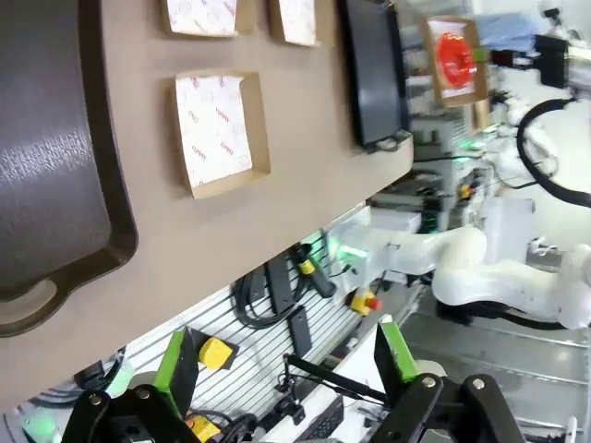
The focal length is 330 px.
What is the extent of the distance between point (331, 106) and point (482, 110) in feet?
6.489

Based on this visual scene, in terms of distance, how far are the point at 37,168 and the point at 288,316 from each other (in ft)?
2.203

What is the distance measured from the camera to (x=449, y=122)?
192.2cm

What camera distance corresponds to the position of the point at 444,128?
190.5 centimetres

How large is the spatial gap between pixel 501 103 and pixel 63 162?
2.677 metres

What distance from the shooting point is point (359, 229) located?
3.107 feet

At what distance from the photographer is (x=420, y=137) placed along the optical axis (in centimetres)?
203.7

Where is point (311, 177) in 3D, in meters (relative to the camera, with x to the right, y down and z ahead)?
(0.028, -0.084, 0.572)

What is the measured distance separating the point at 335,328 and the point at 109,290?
0.802m

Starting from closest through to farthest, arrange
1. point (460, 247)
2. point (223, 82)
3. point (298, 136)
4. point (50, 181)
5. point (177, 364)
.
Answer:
point (177, 364) < point (50, 181) < point (223, 82) < point (298, 136) < point (460, 247)

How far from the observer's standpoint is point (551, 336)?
9.304ft

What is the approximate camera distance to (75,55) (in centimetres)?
24.5

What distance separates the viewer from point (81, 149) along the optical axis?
275mm

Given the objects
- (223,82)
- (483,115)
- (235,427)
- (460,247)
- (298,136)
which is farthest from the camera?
(483,115)

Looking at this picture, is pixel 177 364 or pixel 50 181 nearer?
pixel 177 364

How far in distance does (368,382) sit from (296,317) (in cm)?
54.9

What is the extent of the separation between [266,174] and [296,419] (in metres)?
0.685

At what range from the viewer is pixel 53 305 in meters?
0.247

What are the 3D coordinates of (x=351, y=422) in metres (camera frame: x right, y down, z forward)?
(0.196, 0.684, 1.018)

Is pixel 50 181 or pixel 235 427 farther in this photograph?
pixel 235 427

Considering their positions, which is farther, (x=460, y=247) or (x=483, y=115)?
(x=483, y=115)

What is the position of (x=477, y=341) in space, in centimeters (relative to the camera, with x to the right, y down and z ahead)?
(198.8, 125.2, 312.1)

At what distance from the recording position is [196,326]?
1.964 ft
